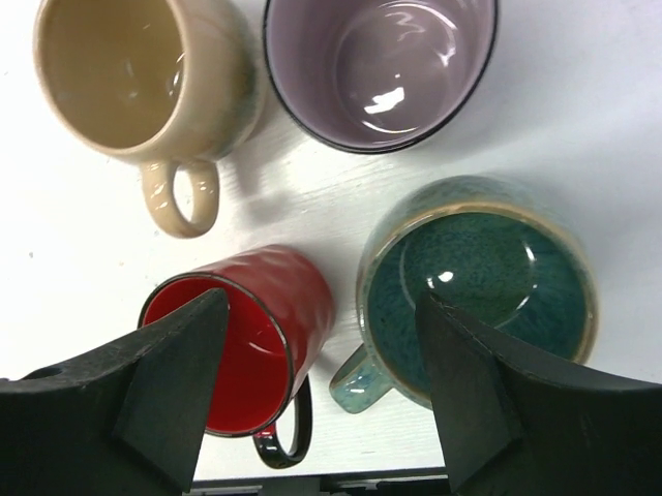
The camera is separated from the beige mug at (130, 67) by 22.4 cm.
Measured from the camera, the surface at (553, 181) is 21.8 cm away.
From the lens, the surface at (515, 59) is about 21.1 cm away.
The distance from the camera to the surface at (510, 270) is 22.5 cm.
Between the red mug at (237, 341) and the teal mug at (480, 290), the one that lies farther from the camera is the red mug.
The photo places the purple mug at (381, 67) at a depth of 22.6 cm.
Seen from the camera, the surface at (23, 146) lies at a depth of 31.7 cm.
